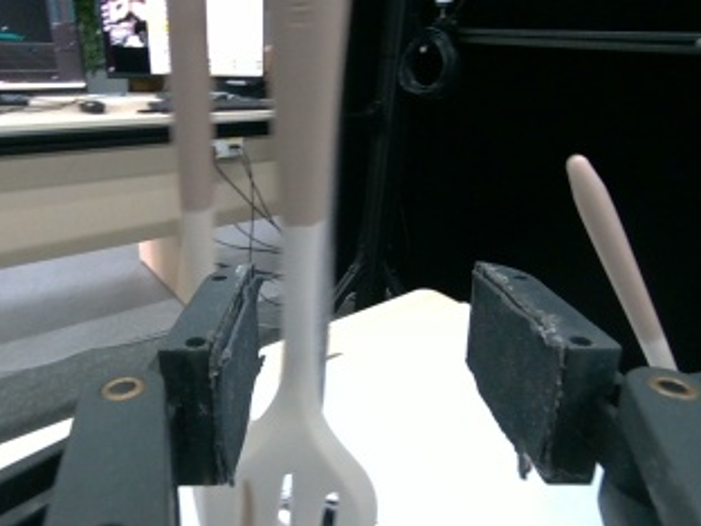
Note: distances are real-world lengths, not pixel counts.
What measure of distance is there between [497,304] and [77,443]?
7.4cm

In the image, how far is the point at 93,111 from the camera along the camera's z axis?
4.747 feet

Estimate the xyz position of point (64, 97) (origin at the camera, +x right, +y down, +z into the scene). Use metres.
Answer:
(-1.004, -0.579, 1.641)

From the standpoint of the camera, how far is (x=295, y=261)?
0.169 meters

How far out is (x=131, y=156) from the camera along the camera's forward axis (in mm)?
1484

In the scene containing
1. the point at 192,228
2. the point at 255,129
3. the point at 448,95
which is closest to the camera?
the point at 192,228

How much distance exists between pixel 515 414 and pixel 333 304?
5.071ft

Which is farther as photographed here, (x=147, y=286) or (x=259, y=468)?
(x=147, y=286)

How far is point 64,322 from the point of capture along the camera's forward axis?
5.531ft

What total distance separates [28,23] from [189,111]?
68.48 inches

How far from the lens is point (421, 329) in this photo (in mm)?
642

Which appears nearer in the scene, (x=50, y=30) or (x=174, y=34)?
(x=174, y=34)

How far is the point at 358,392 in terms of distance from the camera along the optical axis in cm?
51.1

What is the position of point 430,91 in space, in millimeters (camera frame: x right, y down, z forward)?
(214, -465, 1328)

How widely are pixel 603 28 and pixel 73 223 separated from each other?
1.507 m

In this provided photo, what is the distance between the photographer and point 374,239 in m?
1.597

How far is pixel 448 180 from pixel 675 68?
59.4 cm

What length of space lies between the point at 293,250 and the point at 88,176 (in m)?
1.501

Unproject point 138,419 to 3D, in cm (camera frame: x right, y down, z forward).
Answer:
(-2.7, 2.0, 6.0)

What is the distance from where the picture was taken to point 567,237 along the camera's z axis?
124.6cm

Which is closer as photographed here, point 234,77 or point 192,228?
point 192,228

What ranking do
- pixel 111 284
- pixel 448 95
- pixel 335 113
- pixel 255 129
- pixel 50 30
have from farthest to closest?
pixel 111 284 > pixel 50 30 > pixel 448 95 > pixel 255 129 > pixel 335 113

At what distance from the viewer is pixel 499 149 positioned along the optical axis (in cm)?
132.0
